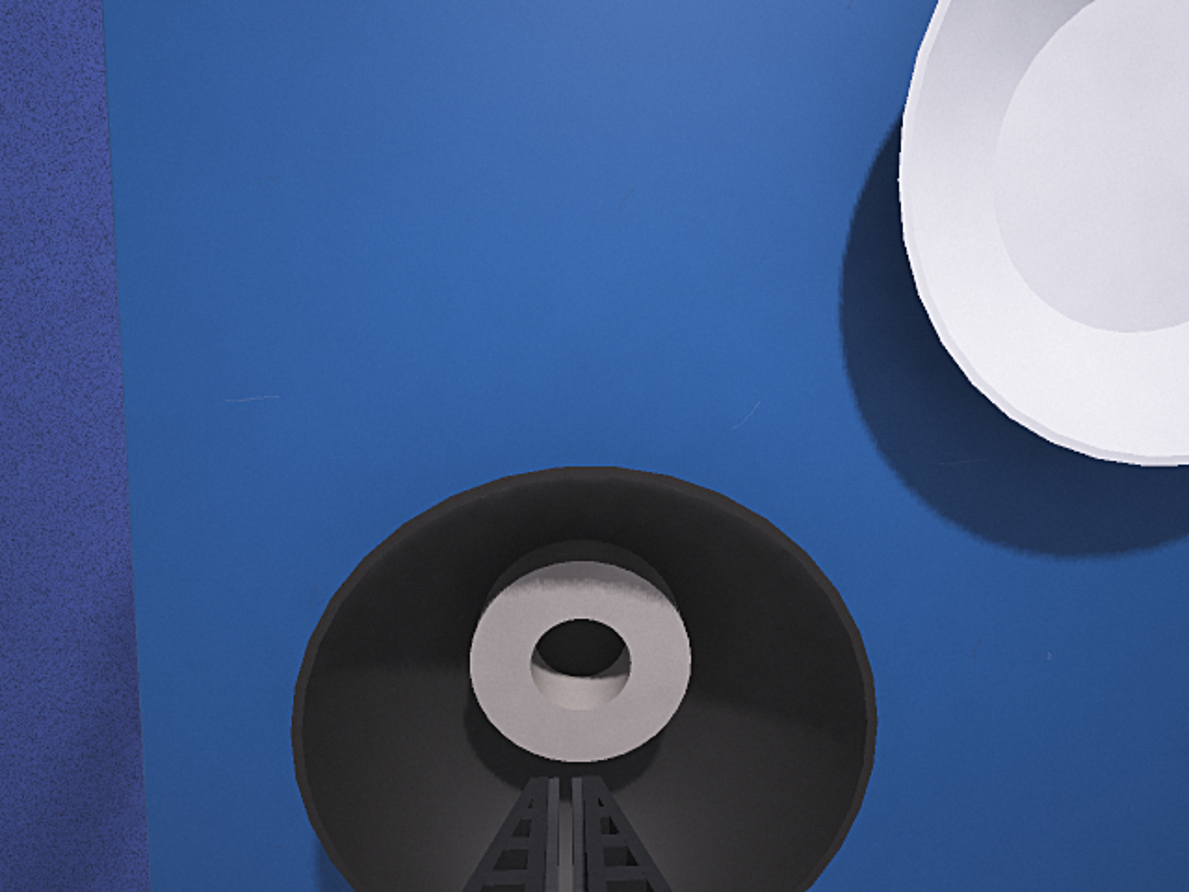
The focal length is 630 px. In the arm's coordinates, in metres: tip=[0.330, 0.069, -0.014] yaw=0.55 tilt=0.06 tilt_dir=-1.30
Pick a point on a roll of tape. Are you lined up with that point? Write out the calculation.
Roll of tape: at (602, 697)
Spot straight below the gripper: (569, 617)
Error right in the picture: about 0.010 m
Error up in the picture: about -0.019 m
Picture right, in the arm's axes = (cos(yaw), sin(yaw)) = (cos(0.55), sin(0.55)) = (0.853, 0.523)
Picture up, in the arm's axes = (-sin(yaw), cos(yaw)) = (-0.523, 0.853)
Move = error right * picture right + error up * picture up = 0.010 * (0.853, 0.523) + (-0.019) * (-0.523, 0.853) = (0.018, -0.011) m
Goal = tip + move = (0.330, 0.069) + (0.018, -0.011) = (0.348, 0.058) m
Distance to move = sqrt(0.018^2 + (-0.011)^2) = 0.021 m
Lined up (within 0.02 m)? 0.021 >= 0.02, so no
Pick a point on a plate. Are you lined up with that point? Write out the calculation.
Plate: at (1058, 214)
Spot straight below the gripper: (569, 617)
Error right in the picture: about 0.151 m
Error up in the picture: about 0.136 m
Picture right, in the arm's axes = (cos(yaw), sin(yaw)) = (cos(0.55), sin(0.55)) = (0.853, 0.523)
Picture up, in the arm's axes = (-sin(yaw), cos(yaw)) = (-0.523, 0.853)
Move = error right * picture right + error up * picture up = 0.151 * (0.853, 0.523) + 0.136 * (-0.523, 0.853) = (0.058, 0.195) m
Goal = tip + move = (0.330, 0.069) + (0.058, 0.195) = (0.388, 0.264) m
Distance to move = sqrt(0.058^2 + 0.195^2) = 0.203 m
Lined up (within 0.02 m)? 0.203 >= 0.02, so no
